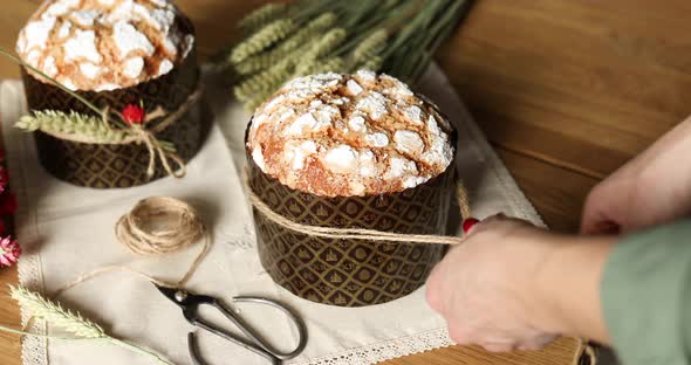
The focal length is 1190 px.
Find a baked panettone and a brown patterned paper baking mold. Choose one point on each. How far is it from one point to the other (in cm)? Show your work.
Baked panettone: pixel (349, 186), depth ≈ 74.2 cm
Brown patterned paper baking mold: pixel (350, 256), depth ≈ 77.1 cm
Offset in the image plane ≈ 4.6 cm
Depth offset = 77.1 - 74.2 = 2.9 cm
Distance = √(offset in the image plane² + depth offset²) = √(4.6² + 2.9²) = 5.4 cm
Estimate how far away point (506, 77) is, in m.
1.03
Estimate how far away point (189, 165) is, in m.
0.92
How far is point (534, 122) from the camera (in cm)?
96.8
